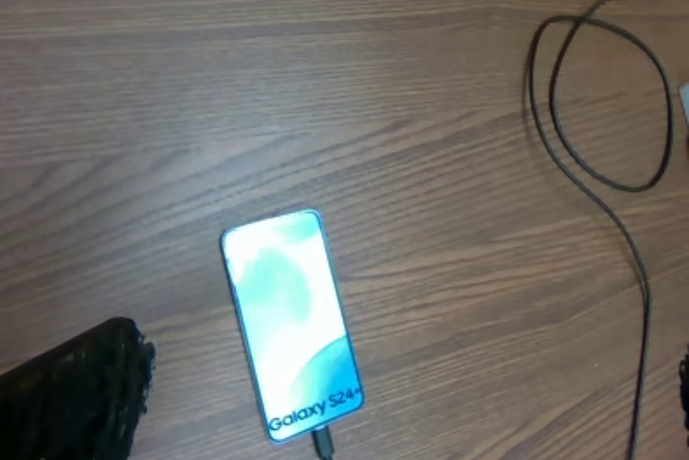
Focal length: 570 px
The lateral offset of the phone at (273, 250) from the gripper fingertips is 4.5 inches to the left.
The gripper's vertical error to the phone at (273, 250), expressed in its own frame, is 7.3 inches down.
